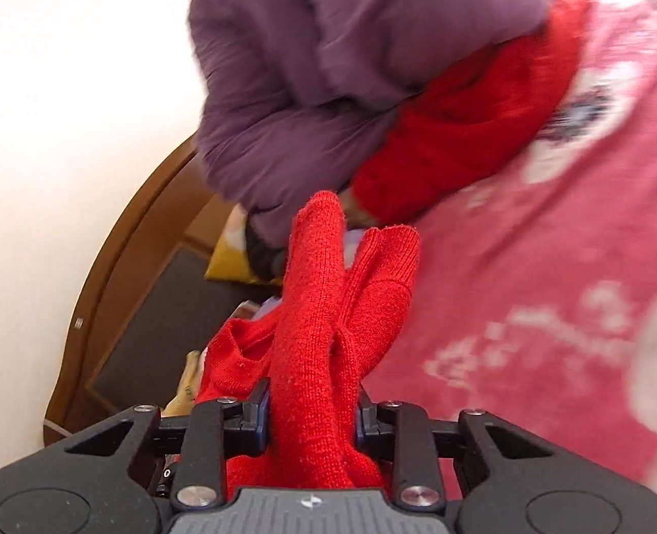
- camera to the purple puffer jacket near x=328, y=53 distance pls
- 531 mm
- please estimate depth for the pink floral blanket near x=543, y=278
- 300 mm
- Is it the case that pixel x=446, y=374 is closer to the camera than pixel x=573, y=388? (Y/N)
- N
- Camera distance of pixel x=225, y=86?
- 687 mm
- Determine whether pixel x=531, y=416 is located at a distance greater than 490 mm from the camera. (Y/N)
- N
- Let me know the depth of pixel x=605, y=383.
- 193 mm
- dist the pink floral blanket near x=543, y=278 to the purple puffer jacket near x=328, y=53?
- 454 mm
